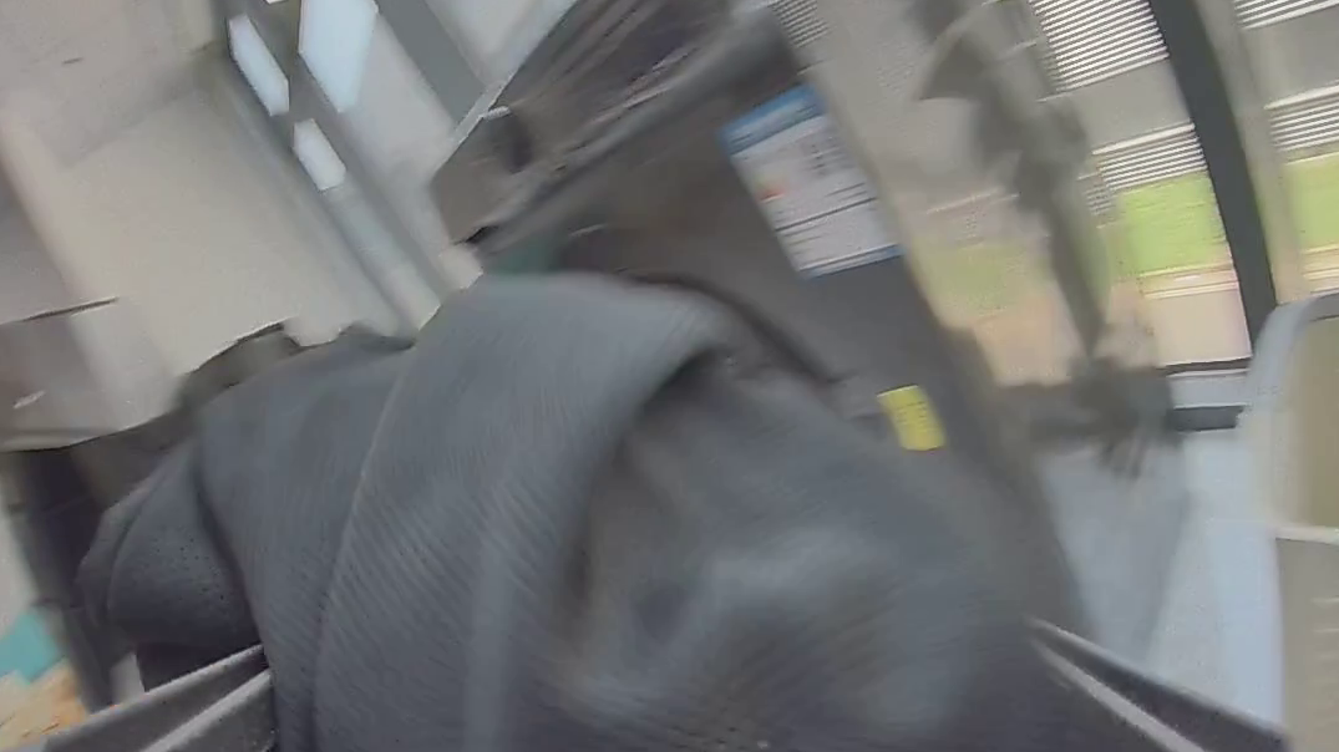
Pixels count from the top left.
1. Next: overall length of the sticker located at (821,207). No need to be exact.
4 inches
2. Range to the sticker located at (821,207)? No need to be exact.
14 inches
